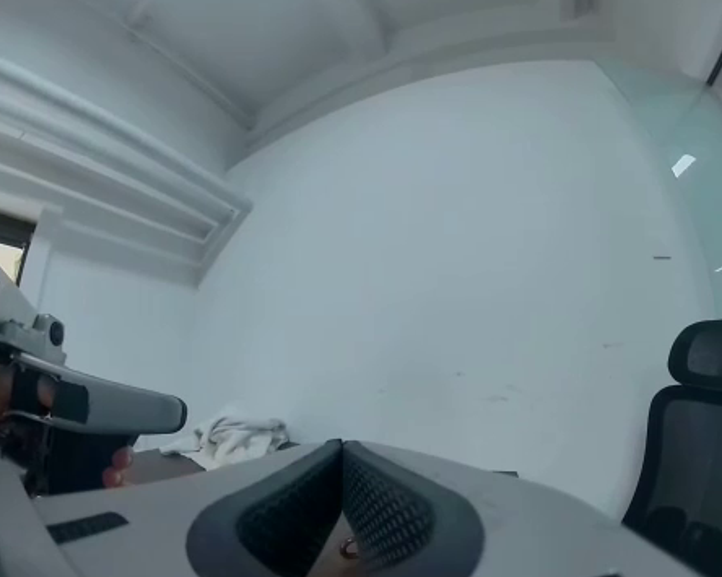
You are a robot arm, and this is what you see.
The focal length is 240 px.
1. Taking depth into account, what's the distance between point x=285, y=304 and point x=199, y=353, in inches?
Somewhere around 32.4 inches.
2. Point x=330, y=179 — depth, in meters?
I'd say 1.314 meters.
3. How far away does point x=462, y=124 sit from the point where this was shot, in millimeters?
1079 millimeters.
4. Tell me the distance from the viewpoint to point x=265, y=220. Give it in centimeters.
Point x=265, y=220 sits about 146.5 centimeters away.
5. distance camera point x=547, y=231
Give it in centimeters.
Its depth is about 81.8 centimeters.
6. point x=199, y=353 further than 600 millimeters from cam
yes
